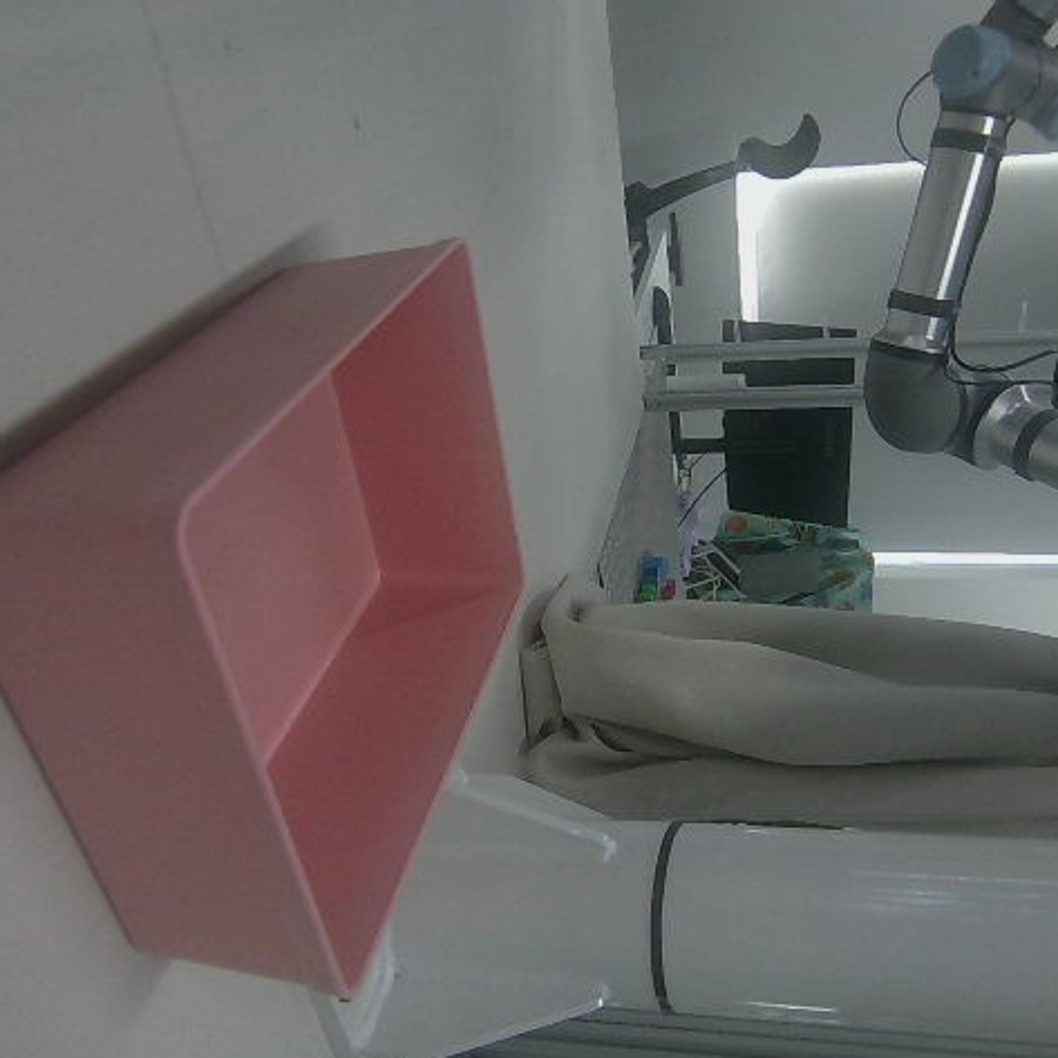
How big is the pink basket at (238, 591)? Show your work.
Physical size: about 25.5 cm
Edge pixels: (173, 352), (419, 832)
Size in the image = sqrt((419 - 173)^2 + (832 - 352)^2) = 539 px
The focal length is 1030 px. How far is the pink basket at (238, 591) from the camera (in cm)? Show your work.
Distance = focal length * physical size / size in the image = 1030 * 25.5 / 539 = 48.7 cm
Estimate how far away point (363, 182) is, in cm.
69.0
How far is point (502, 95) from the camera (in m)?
1.004
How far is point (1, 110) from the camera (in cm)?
38.0
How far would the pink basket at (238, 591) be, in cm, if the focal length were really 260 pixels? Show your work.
Distance = focal length * physical size / size in the image = 260 * 25.5 / 539 = 12.3 cm
